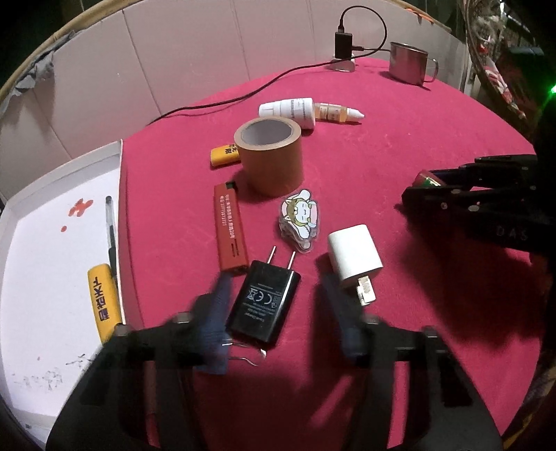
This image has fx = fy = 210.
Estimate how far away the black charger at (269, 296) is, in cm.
11.3
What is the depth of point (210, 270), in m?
0.14
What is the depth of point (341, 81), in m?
0.32
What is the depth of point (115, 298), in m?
0.12
